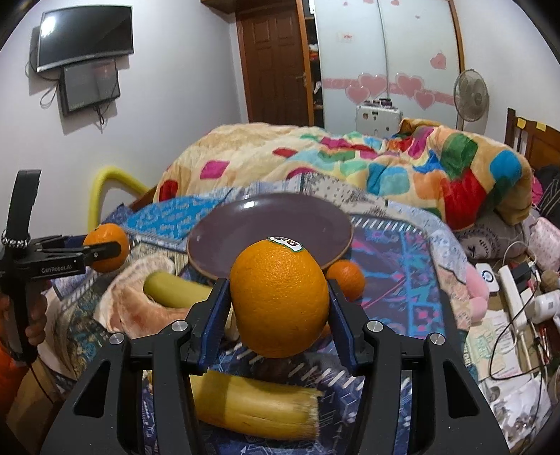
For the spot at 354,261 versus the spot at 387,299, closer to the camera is the spot at 387,299.
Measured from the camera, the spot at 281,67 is 210.6cm away.
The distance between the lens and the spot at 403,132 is 91.8cm.
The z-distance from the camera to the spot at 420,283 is 18.0cm.
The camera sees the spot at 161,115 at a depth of 136.5cm.
